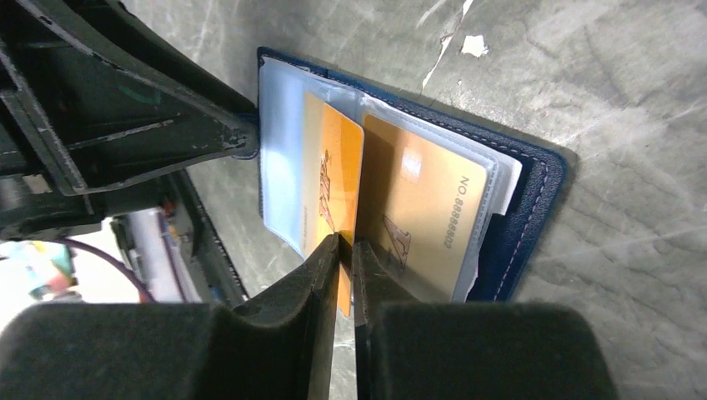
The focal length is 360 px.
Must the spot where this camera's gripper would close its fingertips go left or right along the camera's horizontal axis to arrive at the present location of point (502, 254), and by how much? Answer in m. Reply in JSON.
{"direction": "right", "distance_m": 0.049}

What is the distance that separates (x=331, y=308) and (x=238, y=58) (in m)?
0.177

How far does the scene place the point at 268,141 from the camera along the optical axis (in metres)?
0.192

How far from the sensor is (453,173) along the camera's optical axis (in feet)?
0.355

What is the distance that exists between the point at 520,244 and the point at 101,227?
1.266 ft

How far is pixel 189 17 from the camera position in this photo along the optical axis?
26.6 centimetres

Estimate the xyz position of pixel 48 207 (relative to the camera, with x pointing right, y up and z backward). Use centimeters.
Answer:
(-26.4, -0.8, -30.3)

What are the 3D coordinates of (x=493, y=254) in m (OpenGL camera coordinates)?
(0.041, -0.017, -0.110)

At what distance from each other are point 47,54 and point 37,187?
5.5 centimetres

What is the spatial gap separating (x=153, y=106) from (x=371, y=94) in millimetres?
102

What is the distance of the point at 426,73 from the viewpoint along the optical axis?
119 mm

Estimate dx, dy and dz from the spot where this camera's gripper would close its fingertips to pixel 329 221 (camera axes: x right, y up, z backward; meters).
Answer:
(-0.007, 0.009, -0.006)

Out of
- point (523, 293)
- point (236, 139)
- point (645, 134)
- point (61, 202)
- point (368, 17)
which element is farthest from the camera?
point (61, 202)

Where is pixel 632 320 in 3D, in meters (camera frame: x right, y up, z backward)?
(0.067, -0.030, -0.088)

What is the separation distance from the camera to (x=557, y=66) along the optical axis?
0.089 meters

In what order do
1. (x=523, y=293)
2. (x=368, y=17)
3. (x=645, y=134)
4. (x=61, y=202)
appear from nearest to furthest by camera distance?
(x=645, y=134) < (x=523, y=293) < (x=368, y=17) < (x=61, y=202)

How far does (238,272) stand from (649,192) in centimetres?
28.6

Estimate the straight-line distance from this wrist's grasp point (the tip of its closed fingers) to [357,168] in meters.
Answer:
0.035

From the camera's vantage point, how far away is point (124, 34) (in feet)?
0.563

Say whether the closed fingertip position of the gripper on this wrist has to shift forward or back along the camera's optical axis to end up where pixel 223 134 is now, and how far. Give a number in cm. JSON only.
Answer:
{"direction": "forward", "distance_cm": 3.4}

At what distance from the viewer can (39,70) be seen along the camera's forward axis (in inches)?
5.37

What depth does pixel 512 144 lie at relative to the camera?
0.100 m

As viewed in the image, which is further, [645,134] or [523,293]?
[523,293]

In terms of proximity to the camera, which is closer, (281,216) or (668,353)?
(668,353)

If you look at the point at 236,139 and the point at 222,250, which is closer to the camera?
the point at 236,139

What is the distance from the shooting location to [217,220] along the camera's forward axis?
320 mm

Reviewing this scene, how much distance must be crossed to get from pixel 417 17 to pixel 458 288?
3.51 inches
